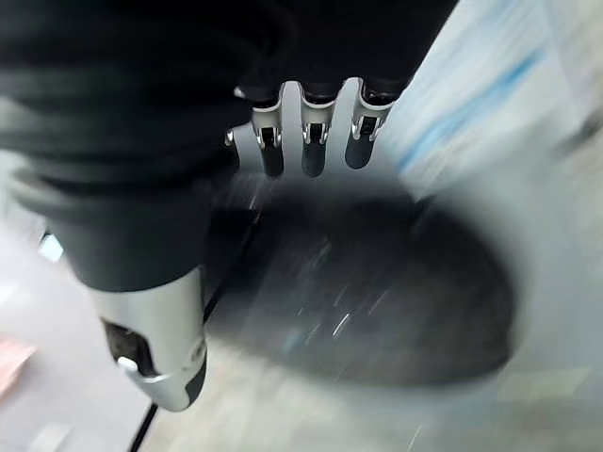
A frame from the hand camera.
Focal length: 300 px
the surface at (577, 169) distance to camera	0.173 m
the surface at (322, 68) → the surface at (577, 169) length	0.185 m
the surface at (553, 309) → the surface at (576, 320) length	0.027 m
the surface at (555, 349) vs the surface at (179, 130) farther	The surface at (555, 349)
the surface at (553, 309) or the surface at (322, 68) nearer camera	The surface at (322, 68)
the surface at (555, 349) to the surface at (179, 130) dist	0.375 m
